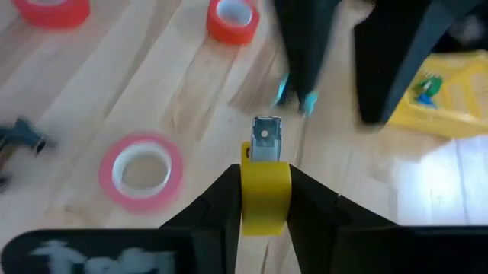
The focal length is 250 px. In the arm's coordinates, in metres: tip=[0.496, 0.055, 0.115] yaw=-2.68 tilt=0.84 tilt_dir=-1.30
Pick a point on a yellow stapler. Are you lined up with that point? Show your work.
Yellow stapler: pixel (265, 183)
Spot straight below the gripper: (266, 178)
Error right in the image ≈ -0.006 m
Error up in the image ≈ -0.007 m
Image right, in the arm's axes = (cos(yaw), sin(yaw)) = (cos(-2.68), sin(-2.68)) = (-0.895, -0.445)
Image up, in the arm's axes = (-sin(yaw), cos(yaw)) = (0.445, -0.895)
Move = error right · image right + error up · image up = -0.006 · (-0.895, -0.445) + (-0.007) · (0.445, -0.895) = (0.002, 0.009) m
New position = tip + move = (0.496, 0.055) + (0.002, 0.009) = (0.498, 0.064) m
Length of the move = √(0.002² + 0.009²) = 0.009 m
Lined up (within 0.02 m)? 0.009 < 0.02, so yes
